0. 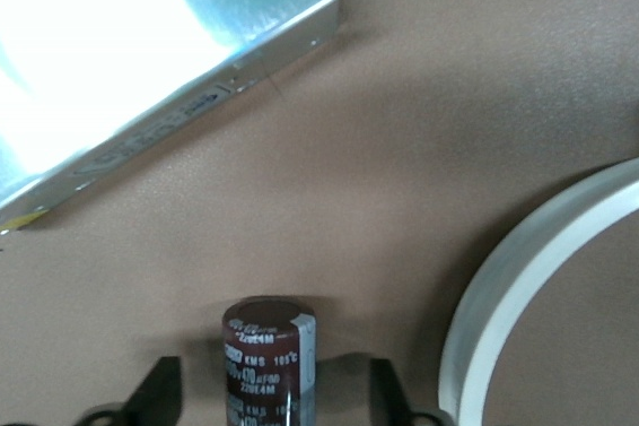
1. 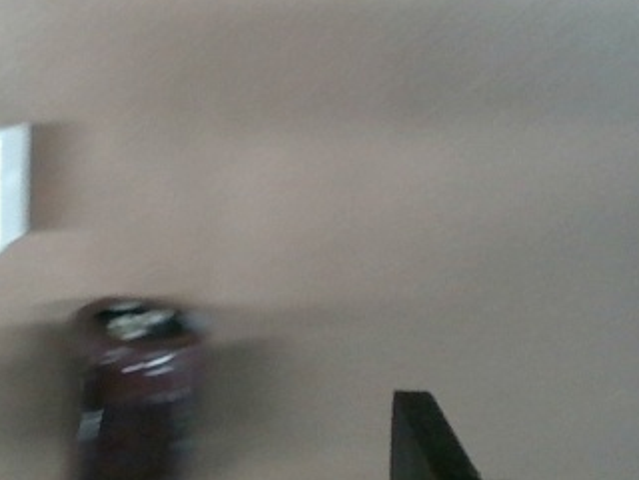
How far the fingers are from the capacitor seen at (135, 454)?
It measures 8mm.
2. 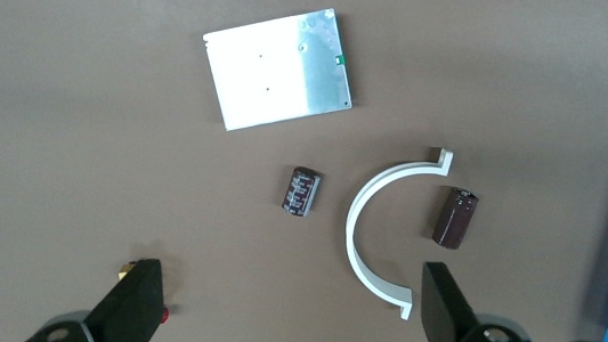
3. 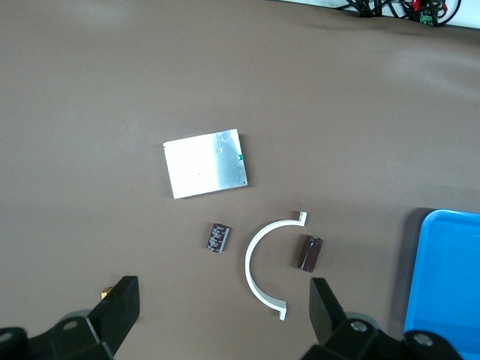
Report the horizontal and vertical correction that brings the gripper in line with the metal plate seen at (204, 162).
55mm to the left and 68mm up should do it.
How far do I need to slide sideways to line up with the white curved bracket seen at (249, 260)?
Probably 22mm to the right.
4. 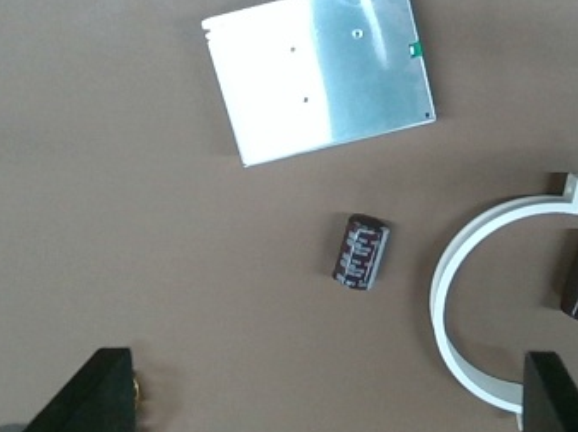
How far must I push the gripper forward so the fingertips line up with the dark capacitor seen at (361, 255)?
292mm ahead.
